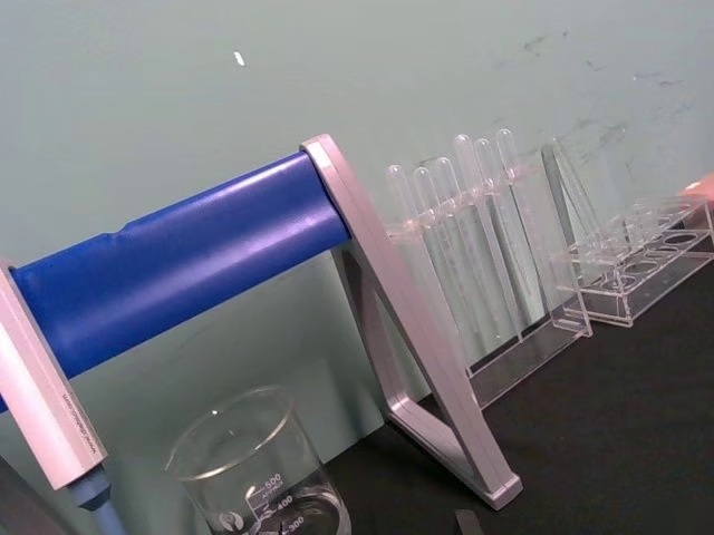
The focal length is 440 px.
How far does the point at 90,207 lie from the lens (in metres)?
0.36

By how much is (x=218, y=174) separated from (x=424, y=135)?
0.22 m

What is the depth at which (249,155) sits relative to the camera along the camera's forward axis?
40.5cm

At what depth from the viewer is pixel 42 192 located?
1.140ft

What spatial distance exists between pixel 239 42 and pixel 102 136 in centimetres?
14.4

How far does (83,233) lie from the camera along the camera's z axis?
0.36 metres

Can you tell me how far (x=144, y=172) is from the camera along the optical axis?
37.4cm

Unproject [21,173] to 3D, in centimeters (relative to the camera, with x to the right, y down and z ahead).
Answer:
(-26.4, -6.9, 34.1)

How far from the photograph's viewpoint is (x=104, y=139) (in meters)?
0.36

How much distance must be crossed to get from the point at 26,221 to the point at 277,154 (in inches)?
8.31

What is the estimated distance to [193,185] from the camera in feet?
1.28

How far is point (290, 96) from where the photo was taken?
412mm

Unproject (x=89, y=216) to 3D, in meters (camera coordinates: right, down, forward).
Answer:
(-0.223, -0.037, 0.362)

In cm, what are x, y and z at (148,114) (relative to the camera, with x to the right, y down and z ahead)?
(-17.9, -12.5, 37.1)

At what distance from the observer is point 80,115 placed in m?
0.35

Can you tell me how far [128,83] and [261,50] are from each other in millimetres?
117
